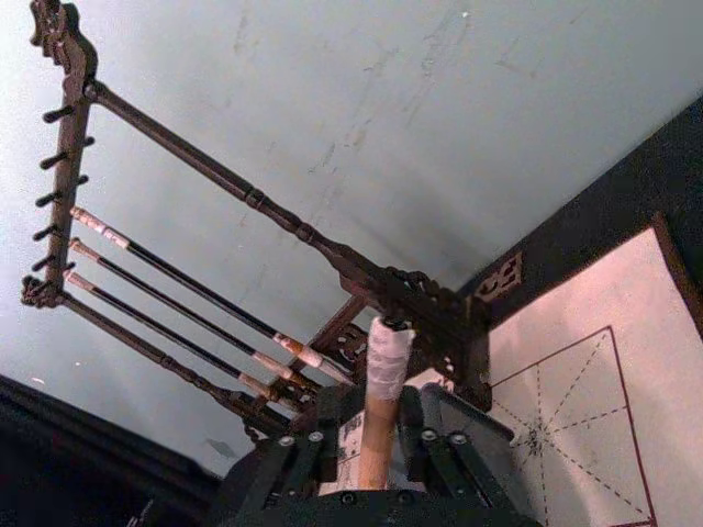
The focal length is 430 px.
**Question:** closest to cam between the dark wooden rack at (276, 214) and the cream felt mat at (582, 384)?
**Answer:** the cream felt mat

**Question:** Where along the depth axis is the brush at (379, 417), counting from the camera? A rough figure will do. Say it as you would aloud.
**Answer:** fifteen centimetres

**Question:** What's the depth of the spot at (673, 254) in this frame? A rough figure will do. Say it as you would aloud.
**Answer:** twenty-two centimetres

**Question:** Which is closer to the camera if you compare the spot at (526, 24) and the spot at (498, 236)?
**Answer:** the spot at (526, 24)

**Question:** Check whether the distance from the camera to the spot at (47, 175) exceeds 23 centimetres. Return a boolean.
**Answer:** true

